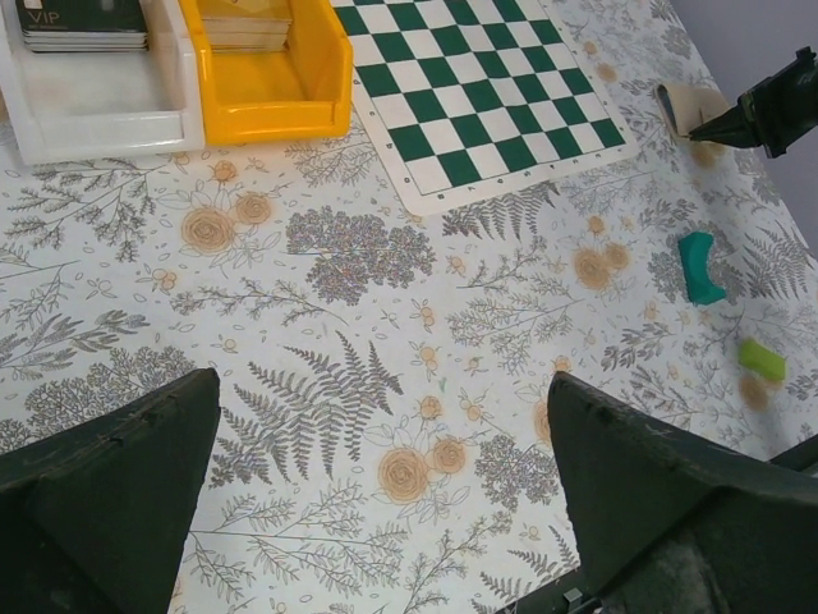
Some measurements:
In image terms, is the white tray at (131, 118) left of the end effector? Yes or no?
Yes.
